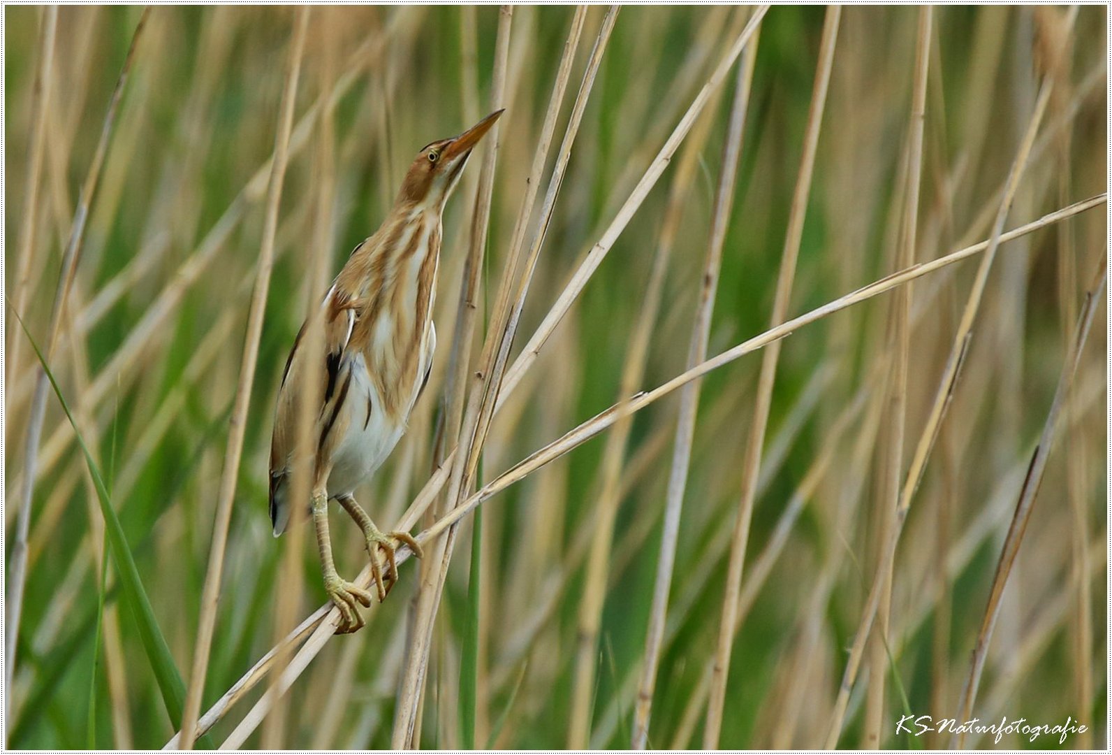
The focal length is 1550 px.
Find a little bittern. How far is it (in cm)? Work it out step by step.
Pixel: (368, 364)
Edges: (341, 627), (435, 142)
Size in the image = √((435 − 341)² + (627 − 142)²) = 494 px
Physical size ≈ 26.0 cm
Depth = focal length × physical size / size in the image = 1550 × 26.0 / 494 = 81.6 cm
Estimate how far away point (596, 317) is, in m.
0.889
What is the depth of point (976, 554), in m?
1.000
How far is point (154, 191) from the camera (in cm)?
100.2
